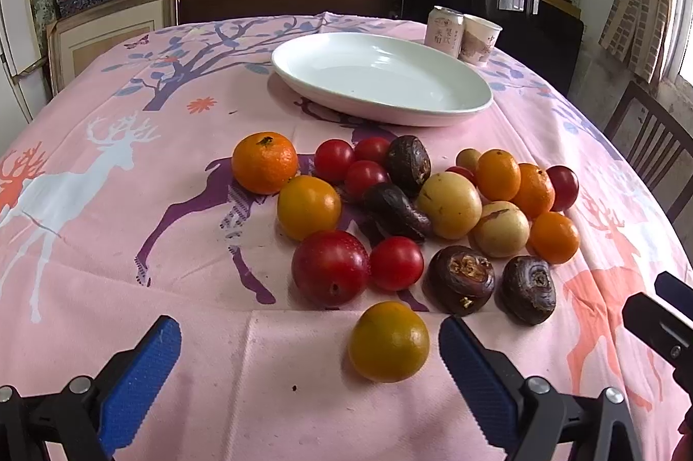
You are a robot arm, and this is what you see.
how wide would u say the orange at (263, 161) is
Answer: Around 0.044 m
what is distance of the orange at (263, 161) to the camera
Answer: Around 0.195 m
